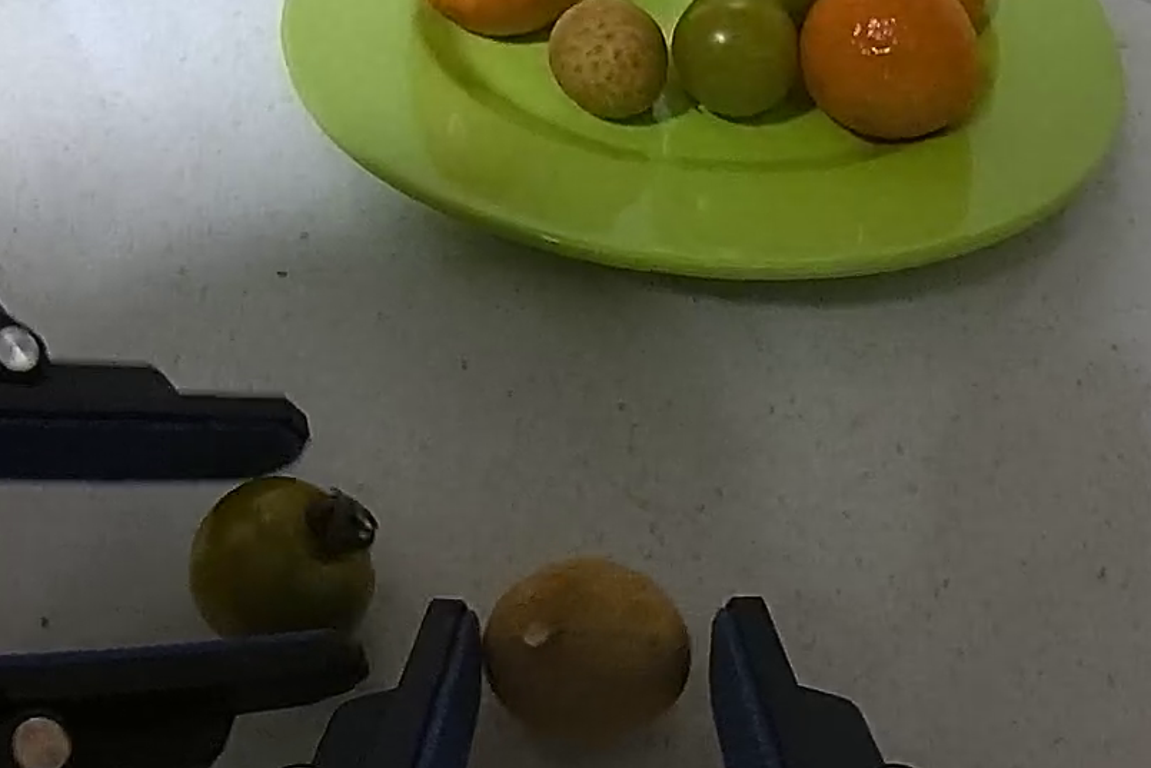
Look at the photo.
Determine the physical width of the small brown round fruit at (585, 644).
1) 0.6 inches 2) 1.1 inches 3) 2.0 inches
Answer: 2) 1.1 inches
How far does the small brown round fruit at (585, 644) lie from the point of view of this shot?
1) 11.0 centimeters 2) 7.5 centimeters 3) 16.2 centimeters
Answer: 1) 11.0 centimeters
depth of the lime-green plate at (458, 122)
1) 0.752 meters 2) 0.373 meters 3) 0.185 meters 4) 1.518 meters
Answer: 3) 0.185 meters
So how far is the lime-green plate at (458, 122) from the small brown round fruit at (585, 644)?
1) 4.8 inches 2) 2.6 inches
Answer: 1) 4.8 inches
